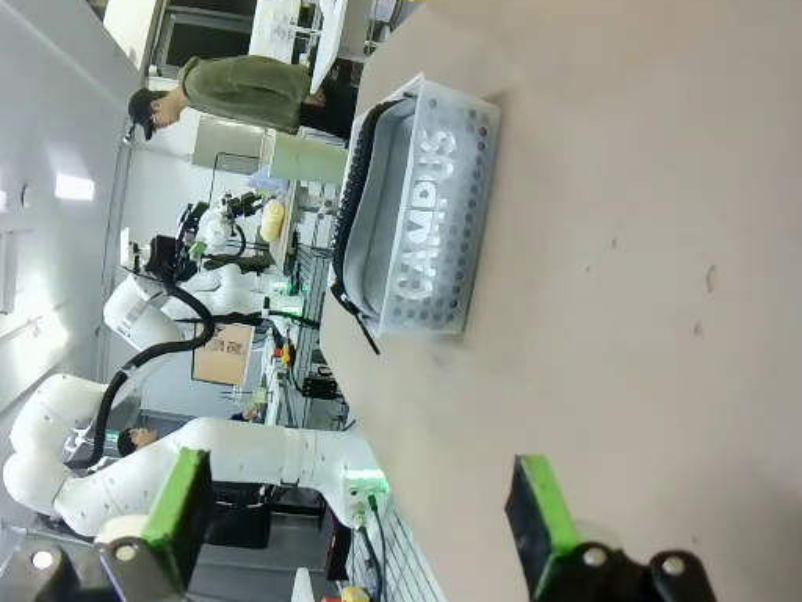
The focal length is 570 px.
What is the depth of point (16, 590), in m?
0.079
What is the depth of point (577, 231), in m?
0.350
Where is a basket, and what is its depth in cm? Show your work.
Position in the image: (444, 215)
Edges: (390, 333), (437, 84)
Span in pixels = sqrt((437 - 390)^2 + (333 - 84)^2) = 253 px
Real span: about 20.5 cm
Distance from the camera = focal length * real span / span in pixels = 570 * 20.5 / 253 = 46.2 cm
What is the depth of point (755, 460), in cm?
17.4
